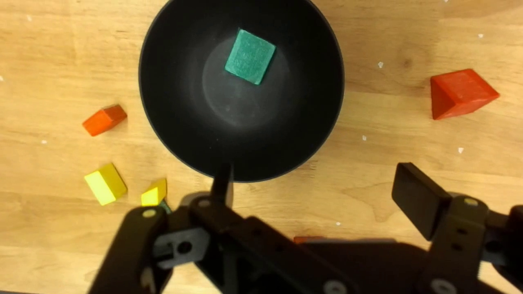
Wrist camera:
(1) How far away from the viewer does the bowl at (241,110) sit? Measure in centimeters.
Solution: The estimated depth of the bowl at (241,110) from the camera is 31.5 centimeters.
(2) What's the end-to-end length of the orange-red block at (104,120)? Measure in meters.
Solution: Taking its longest dimension, the orange-red block at (104,120) measures about 0.041 meters.
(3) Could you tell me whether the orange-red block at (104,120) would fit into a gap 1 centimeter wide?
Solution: no
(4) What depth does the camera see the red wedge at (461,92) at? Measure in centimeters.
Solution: Looking through the camera, the red wedge at (461,92) is about 27.9 centimeters away.
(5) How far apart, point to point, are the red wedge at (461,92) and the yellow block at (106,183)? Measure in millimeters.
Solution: The 3D distance between the red wedge at (461,92) and the yellow block at (106,183) comes to 364 millimeters.
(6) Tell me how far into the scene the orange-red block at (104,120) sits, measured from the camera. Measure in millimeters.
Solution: The distance between the lens and the orange-red block at (104,120) is 293 millimeters.
